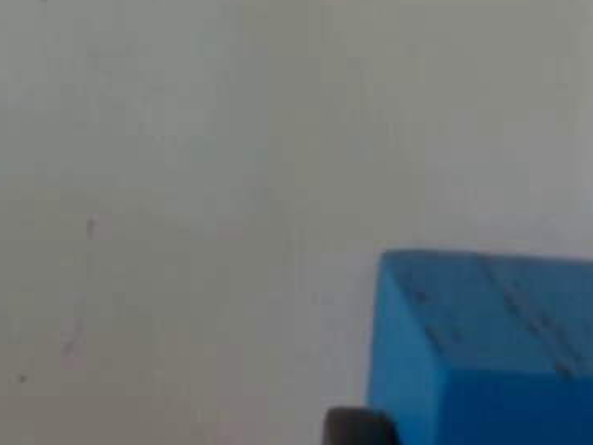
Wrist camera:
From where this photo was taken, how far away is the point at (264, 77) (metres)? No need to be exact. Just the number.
0.14
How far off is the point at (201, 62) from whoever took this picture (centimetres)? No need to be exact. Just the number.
14
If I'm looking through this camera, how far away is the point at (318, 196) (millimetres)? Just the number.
143
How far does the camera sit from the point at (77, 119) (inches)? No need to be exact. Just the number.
6
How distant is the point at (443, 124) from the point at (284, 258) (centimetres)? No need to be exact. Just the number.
3
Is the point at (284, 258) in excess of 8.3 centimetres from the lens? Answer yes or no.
yes
